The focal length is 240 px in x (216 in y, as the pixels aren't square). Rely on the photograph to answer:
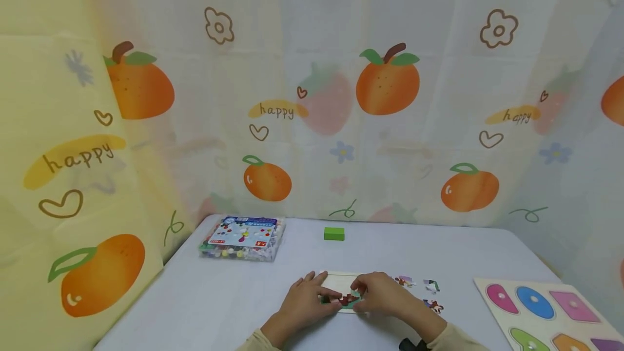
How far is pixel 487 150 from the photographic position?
2.068 feet

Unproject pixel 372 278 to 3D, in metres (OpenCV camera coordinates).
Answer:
(0.112, 0.234, 0.483)

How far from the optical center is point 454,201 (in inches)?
28.57

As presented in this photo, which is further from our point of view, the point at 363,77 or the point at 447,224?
the point at 447,224

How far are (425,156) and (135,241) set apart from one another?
2.389 ft

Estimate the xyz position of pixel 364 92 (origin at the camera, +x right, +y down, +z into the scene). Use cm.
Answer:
(11.0, -22.1, 56.2)

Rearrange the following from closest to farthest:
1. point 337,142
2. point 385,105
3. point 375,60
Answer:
point 375,60
point 385,105
point 337,142

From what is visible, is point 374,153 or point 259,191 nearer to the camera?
point 374,153

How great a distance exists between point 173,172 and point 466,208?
0.873 metres

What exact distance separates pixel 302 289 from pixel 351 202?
32.7cm

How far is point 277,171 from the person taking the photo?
70.9cm

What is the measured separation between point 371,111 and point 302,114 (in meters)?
0.174

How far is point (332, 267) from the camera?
2.075 ft

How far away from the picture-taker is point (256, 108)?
2.001 feet

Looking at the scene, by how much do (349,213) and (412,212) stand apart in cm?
20.0

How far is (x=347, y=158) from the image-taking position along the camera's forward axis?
0.662 m

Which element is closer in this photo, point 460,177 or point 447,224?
point 460,177

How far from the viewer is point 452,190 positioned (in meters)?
0.705

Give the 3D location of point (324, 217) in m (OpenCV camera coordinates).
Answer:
(0.021, 0.154, 0.777)

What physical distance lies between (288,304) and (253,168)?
0.423 metres

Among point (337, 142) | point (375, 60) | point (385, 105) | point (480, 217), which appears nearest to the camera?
point (375, 60)

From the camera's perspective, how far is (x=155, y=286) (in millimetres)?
559

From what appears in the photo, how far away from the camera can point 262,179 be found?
2.409 ft
